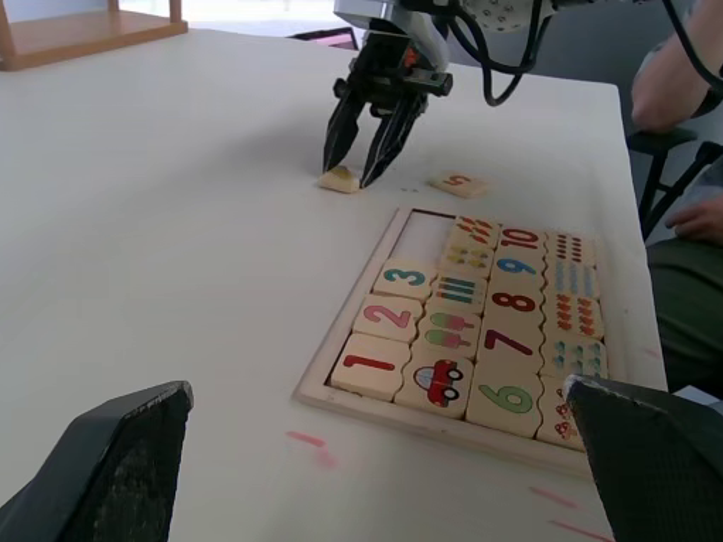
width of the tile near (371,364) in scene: 0.028 meters
